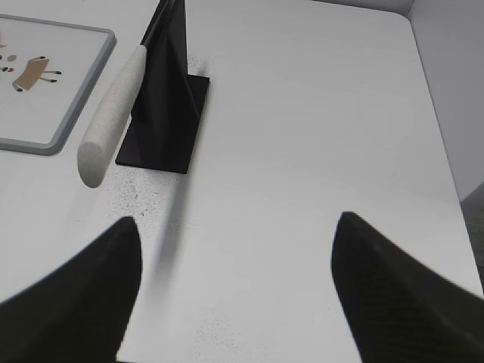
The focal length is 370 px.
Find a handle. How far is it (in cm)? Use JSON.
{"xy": [113, 113], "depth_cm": 25.6}
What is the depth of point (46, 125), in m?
0.420
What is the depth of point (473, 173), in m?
0.409
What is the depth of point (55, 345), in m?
0.066
